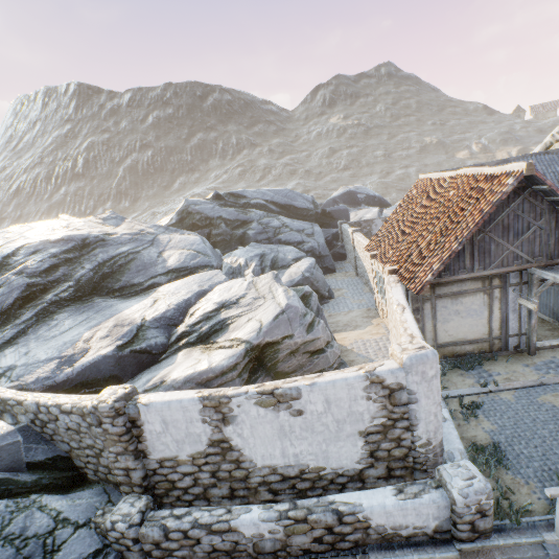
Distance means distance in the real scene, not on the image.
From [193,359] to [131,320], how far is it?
3.54 meters

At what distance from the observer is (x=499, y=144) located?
7201 centimetres

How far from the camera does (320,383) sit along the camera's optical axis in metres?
6.19

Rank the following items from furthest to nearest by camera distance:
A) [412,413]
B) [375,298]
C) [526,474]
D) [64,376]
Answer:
[375,298]
[64,376]
[526,474]
[412,413]

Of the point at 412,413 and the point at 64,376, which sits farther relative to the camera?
the point at 64,376

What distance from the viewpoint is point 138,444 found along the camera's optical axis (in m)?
6.68

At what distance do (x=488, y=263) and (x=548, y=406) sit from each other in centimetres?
414

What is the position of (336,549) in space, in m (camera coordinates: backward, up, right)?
(-5.97, -4.98, 1.06)

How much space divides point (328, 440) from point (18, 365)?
9.87m

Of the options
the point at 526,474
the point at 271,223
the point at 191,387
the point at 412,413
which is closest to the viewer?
the point at 412,413

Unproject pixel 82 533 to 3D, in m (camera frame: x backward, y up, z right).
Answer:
(-6.27, -4.84, -3.76)

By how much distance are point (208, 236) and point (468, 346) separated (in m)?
19.7

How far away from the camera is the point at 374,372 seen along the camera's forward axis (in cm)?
609

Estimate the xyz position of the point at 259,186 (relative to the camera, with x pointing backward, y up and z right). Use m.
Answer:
(-72.14, 19.71, -4.17)

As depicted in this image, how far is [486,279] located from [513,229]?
5.42 ft

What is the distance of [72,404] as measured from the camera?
703cm

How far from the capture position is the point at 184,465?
6.78 metres

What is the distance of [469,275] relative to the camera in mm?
10040

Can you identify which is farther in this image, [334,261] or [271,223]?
[334,261]

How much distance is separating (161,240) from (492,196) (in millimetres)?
16736

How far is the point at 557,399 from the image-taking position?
338 inches

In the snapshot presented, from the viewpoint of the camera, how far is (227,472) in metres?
6.78

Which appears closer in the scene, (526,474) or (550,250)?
(526,474)
